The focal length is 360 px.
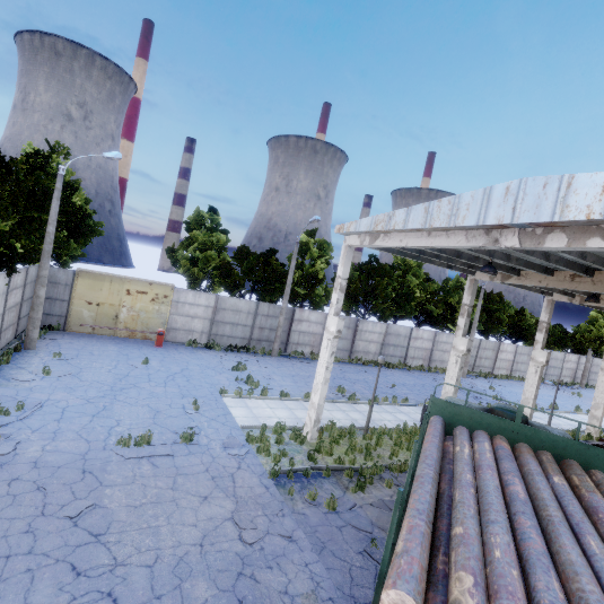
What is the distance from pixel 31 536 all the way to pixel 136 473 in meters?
2.79

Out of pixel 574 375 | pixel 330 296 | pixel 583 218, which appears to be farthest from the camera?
pixel 574 375

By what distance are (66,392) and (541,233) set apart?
621 inches

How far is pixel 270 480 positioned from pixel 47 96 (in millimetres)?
92359

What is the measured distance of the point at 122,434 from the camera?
11468mm

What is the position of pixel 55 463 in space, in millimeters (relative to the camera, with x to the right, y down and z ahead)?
(-6439, 4210, 9320)

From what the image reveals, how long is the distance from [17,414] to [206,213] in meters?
28.7

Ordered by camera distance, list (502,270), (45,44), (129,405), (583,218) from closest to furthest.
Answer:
(583,218) → (129,405) → (502,270) → (45,44)

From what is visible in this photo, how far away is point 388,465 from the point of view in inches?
513

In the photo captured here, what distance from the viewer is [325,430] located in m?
15.2

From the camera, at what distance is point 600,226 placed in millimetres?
6574

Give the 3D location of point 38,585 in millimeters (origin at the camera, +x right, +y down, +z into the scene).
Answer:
(-4491, 4822, 6138)

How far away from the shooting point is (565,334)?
5261 cm

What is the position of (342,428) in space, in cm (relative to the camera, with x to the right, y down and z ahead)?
(171, 542, 1580)

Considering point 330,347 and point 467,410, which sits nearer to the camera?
point 467,410

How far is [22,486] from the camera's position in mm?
8263

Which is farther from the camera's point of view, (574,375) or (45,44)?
(45,44)

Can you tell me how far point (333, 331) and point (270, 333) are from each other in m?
14.2

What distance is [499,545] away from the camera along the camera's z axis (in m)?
4.11

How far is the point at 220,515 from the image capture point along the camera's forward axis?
29.1 ft

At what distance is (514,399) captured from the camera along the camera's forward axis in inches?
1184

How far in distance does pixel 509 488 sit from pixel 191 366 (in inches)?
676

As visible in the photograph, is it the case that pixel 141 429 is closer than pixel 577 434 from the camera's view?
No
